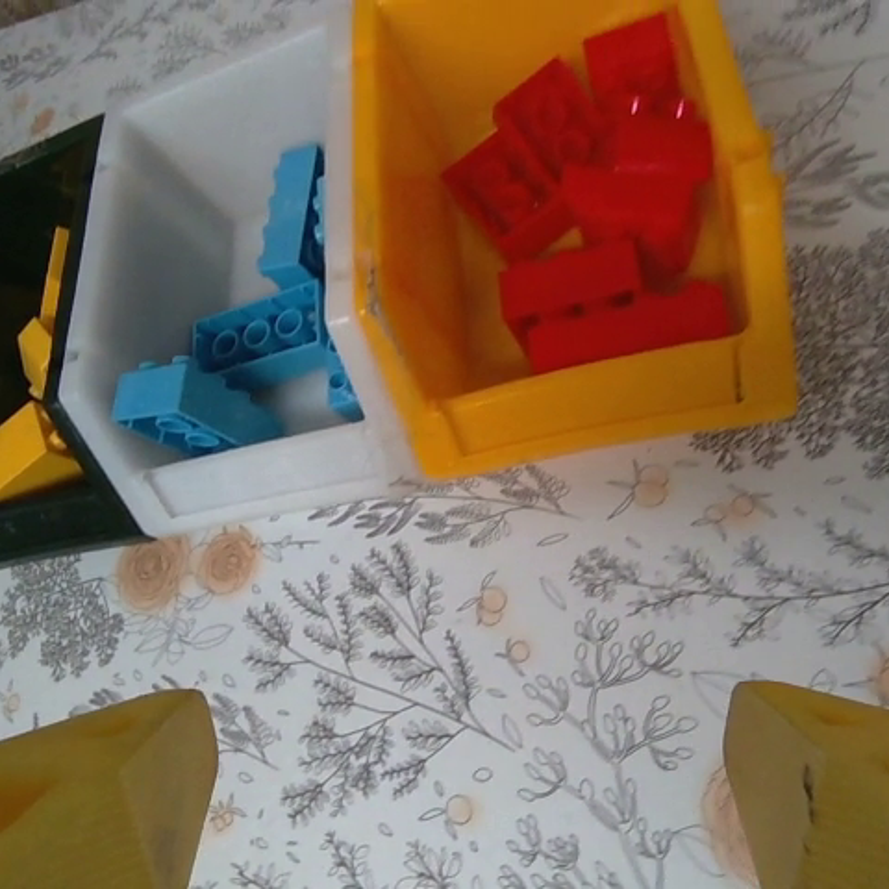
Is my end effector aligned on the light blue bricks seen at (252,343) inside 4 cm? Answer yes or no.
no
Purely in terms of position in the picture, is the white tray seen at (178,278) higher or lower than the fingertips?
higher
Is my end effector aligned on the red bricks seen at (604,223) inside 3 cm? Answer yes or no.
no
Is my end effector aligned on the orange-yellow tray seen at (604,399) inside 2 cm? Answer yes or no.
no
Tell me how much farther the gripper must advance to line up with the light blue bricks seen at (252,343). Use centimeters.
roughly 23 cm
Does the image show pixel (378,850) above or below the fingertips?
below
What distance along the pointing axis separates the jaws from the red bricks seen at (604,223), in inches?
roughly 8 in
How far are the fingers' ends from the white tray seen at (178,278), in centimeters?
roughly 28 cm
